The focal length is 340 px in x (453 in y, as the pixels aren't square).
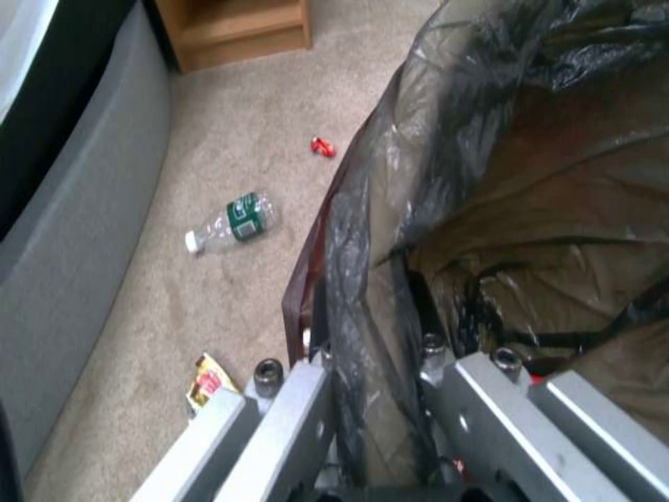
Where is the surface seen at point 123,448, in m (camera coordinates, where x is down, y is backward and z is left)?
(0.234, -0.560, 0.343)

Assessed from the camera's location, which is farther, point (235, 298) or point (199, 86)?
point (199, 86)

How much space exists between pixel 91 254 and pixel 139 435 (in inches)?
9.98

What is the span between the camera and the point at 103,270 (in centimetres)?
64.4

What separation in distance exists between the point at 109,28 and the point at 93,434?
2.011ft

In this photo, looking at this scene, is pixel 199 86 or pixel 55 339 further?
pixel 199 86

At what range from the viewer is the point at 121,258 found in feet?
2.314

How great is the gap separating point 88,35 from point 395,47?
0.734 meters

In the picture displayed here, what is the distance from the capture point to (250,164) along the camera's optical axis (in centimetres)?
83.3

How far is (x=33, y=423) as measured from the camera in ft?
1.705

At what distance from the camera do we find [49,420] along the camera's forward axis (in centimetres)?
55.4

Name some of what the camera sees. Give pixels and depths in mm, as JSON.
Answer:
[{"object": "wrapper scrap", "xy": [207, 382], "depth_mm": 559}]

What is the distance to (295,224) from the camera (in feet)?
2.353

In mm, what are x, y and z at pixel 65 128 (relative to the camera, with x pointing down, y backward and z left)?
(-168, -602, 472)

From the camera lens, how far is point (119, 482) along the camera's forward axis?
21.08 inches

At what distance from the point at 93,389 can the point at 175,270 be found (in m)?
0.212

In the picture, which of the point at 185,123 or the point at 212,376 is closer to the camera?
the point at 212,376

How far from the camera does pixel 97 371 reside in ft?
2.068
